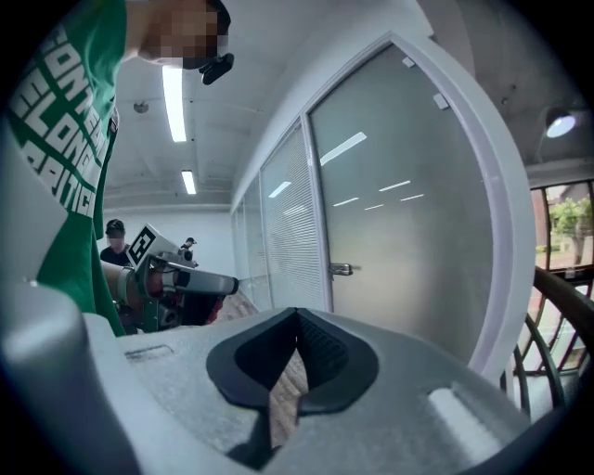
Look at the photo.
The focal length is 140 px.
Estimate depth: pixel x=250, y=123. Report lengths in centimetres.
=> Around 215.3 centimetres.
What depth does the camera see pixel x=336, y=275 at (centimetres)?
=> Around 93.3 centimetres.
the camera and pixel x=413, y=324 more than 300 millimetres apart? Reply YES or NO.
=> YES.
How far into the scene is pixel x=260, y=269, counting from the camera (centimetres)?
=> Around 218.4 centimetres.
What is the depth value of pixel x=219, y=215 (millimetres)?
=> Around 4351 millimetres.
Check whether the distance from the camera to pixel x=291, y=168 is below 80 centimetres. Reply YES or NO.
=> NO.
